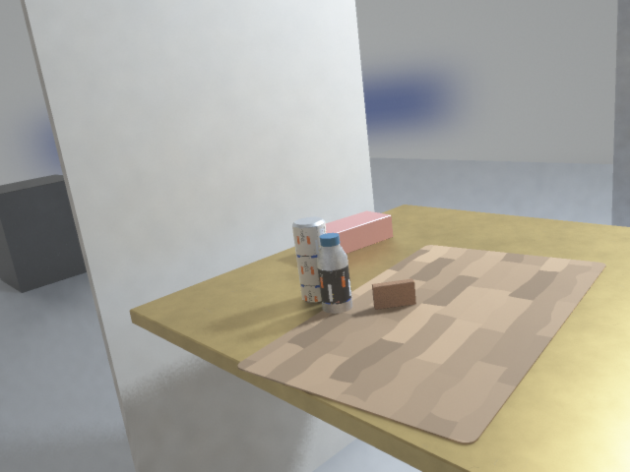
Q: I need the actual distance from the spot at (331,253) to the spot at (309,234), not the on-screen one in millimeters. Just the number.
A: 56
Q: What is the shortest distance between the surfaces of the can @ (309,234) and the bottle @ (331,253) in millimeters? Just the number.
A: 10
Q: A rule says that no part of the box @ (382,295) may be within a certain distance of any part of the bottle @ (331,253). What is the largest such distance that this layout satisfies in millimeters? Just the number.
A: 34
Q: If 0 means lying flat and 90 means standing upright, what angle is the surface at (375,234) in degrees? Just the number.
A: 90
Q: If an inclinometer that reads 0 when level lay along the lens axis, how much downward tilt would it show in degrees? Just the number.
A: 16
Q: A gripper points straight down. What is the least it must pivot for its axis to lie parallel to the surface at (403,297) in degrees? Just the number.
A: 0
